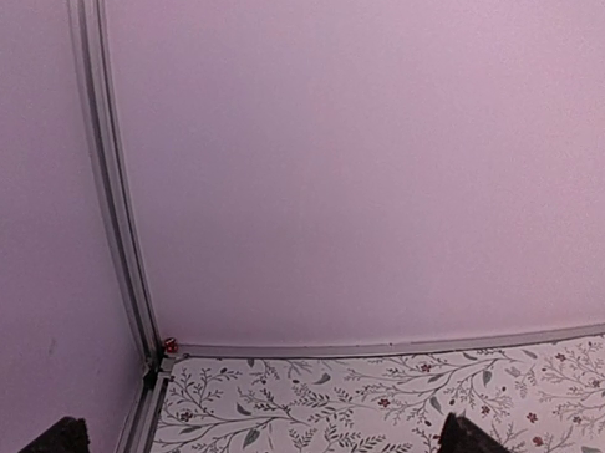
Checking point (578, 387) against point (45, 159), the one with less depth is point (45, 159).
Point (593, 141) lies at a distance from point (578, 387) of about 0.358 meters.
The camera is separated from point (234, 97) by 0.461 meters.
The actual distance between point (253, 199) and point (45, 159) is close to 0.252 meters.
